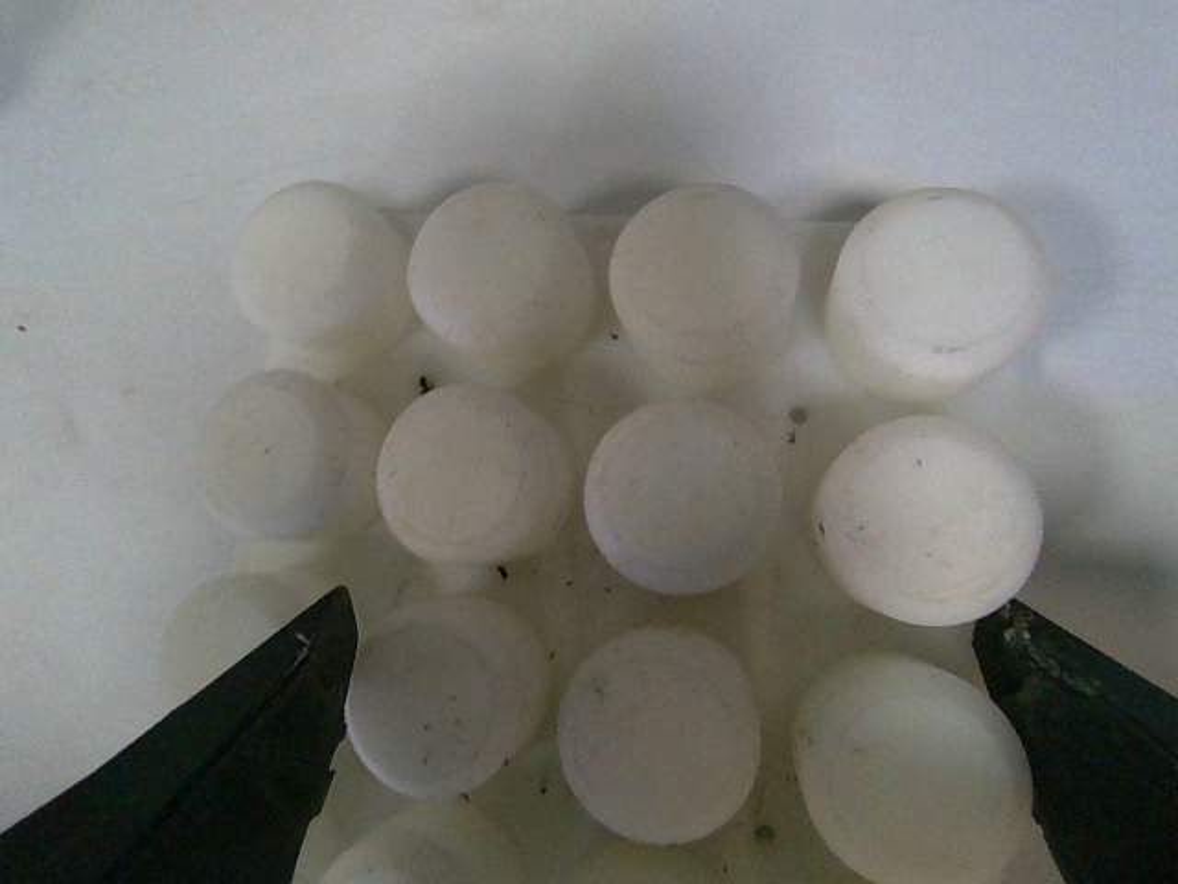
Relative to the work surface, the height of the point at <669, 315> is 1.1 inches.
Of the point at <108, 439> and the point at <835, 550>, the point at <835, 550> is higher.
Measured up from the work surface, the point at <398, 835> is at 1.1 inches.
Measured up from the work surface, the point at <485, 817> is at 0.6 inches.
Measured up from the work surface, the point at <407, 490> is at 1.1 inches.
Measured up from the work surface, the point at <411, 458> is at 1.1 inches.
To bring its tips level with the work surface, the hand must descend 0.8 inches.
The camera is 4.8 inches above the work surface.
